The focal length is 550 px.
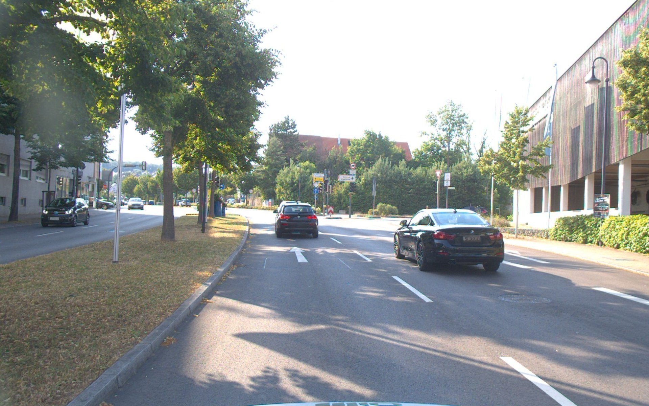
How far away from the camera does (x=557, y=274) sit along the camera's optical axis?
1210cm

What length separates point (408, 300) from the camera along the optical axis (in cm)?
871

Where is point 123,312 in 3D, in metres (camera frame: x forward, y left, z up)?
(6.72, 2.53, -1.32)

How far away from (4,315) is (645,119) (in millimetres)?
12293

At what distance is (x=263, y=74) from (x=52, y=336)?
11.1m

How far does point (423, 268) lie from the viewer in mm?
12782

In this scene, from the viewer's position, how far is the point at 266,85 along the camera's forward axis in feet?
53.4

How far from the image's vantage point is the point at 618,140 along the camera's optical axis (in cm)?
2205

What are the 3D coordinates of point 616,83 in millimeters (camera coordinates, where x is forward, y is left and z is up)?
(12323, -6467, 2493)

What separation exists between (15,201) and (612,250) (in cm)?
3542

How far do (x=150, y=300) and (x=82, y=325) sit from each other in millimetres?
1577

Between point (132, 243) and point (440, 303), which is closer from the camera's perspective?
point (440, 303)

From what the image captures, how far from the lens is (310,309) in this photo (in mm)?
7774

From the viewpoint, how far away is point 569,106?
97.2 ft

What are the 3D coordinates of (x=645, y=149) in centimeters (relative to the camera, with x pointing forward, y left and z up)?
(2177, -1259, 190)

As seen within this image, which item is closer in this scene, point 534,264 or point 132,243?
point 534,264

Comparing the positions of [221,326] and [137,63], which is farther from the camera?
[137,63]

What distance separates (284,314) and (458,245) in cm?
530

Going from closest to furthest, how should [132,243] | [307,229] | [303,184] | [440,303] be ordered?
[440,303] → [132,243] → [307,229] → [303,184]

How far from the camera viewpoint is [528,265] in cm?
1375

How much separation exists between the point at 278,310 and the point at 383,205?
175ft

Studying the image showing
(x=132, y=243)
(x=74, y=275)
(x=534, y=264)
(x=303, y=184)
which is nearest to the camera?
(x=74, y=275)

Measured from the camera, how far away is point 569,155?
29220 mm
